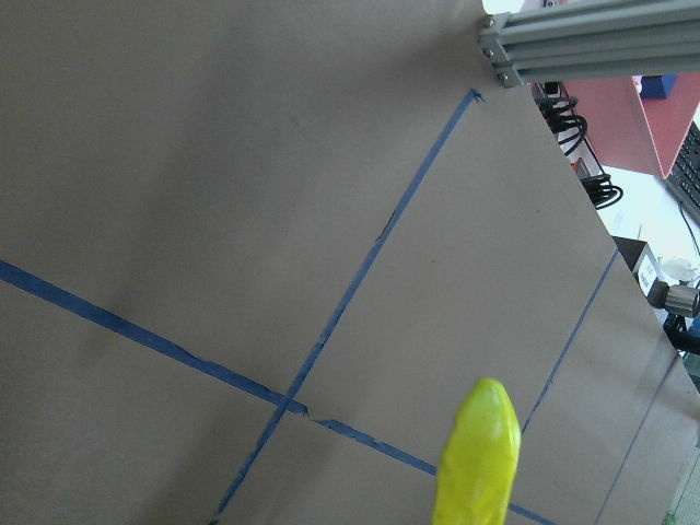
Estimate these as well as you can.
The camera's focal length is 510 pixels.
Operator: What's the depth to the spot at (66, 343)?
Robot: 318 millimeters.
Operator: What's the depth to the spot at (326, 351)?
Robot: 449 millimeters.
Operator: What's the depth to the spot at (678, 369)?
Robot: 1027 millimeters.
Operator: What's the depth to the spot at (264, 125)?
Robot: 368 millimeters.
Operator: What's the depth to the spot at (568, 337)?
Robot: 714 millimeters.
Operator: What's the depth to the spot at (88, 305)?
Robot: 321 millimeters.
